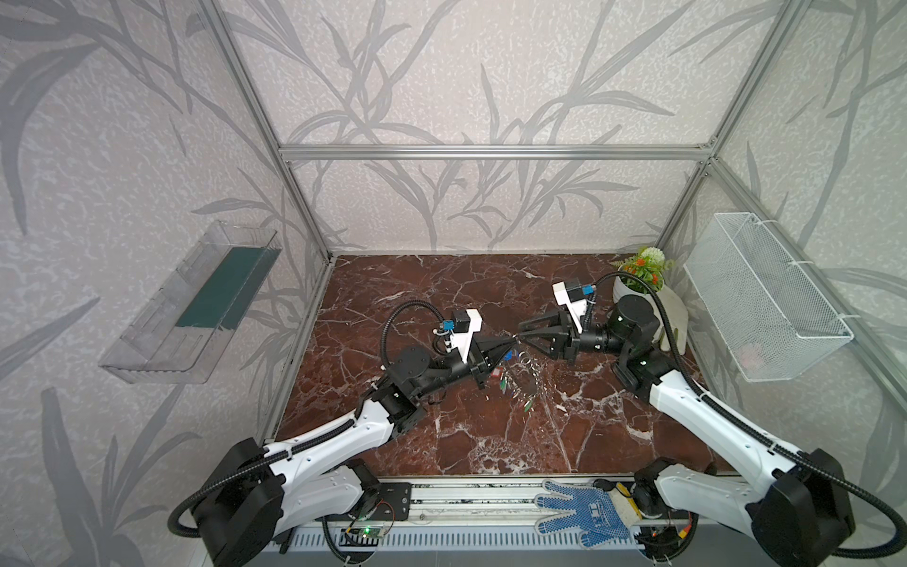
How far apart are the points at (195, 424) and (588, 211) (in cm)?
117.6
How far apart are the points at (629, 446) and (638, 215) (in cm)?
72.8
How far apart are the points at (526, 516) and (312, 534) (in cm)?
44.6
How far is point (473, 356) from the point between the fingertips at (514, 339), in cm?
9.5
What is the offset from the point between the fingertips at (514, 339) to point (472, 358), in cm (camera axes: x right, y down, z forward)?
-7.9, 2.5, -5.0
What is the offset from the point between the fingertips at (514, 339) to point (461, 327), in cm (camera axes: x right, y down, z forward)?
-9.6, -3.2, -7.8
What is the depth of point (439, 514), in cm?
73.8
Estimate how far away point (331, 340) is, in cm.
101.8
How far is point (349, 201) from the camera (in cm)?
111.7
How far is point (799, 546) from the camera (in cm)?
39.4
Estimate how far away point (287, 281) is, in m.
1.05
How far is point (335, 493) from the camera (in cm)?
58.0
